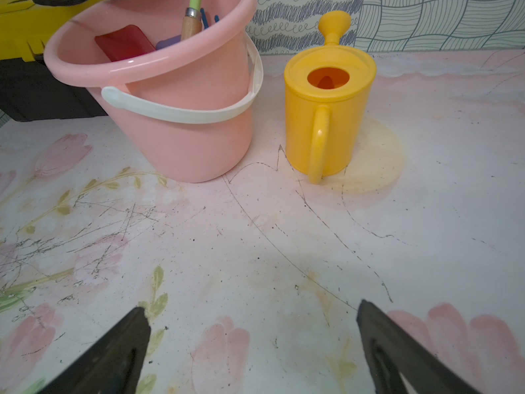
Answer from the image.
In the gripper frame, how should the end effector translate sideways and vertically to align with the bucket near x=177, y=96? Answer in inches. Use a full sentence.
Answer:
In the gripper's frame, pointing the fingers straight at the bucket near x=177, y=96 calls for a shift of 2.7 in to the left and 2.7 in up.
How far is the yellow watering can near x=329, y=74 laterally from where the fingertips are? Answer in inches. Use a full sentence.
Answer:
Seen from the wrist camera, the yellow watering can near x=329, y=74 is offset from the fingertips by 3.3 in to the right.
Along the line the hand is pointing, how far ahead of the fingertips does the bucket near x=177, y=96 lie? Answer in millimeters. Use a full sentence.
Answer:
The forward offset of the bucket near x=177, y=96 from the gripper's fingertips along the gripper's axis is 152 mm.
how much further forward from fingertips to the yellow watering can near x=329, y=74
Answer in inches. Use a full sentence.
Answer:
Only counting the approach direction, the yellow watering can near x=329, y=74 is forward of the fingertip plane by 8.2 in.
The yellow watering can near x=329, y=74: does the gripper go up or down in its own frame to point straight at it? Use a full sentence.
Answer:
In the gripper frame, pointing straight at the yellow watering can near x=329, y=74 requires the gripper to move up.
